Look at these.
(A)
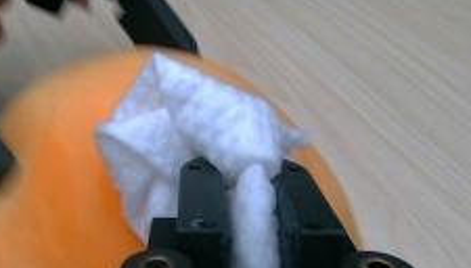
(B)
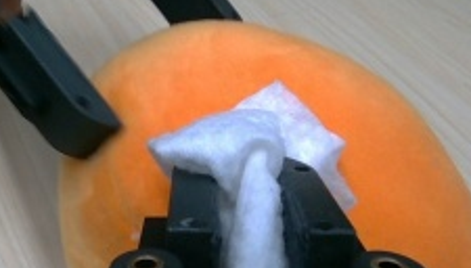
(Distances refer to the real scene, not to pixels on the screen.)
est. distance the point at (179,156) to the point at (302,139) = 1in.
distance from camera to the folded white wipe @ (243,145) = 4in.
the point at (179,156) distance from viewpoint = 4in.
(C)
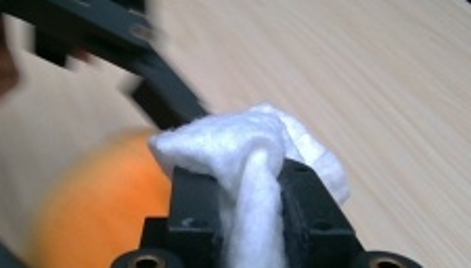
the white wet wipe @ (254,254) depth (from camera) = 3in.
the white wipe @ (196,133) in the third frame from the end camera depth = 4in.
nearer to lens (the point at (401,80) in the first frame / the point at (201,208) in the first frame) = The point at (201,208) in the first frame.
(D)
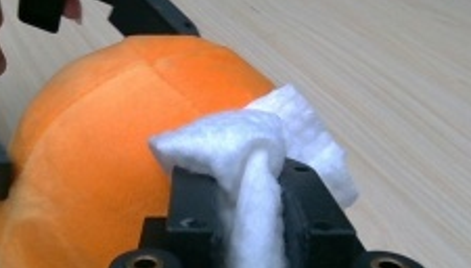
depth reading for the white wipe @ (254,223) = 3in.
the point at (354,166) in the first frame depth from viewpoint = 10in.
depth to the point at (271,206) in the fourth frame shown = 3in.
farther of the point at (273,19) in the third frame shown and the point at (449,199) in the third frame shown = The point at (273,19) in the third frame shown.
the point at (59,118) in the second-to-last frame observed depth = 11in.
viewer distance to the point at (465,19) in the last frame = 18in.
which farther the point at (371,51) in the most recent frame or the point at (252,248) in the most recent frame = The point at (371,51) in the most recent frame.
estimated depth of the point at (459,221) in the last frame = 10in.
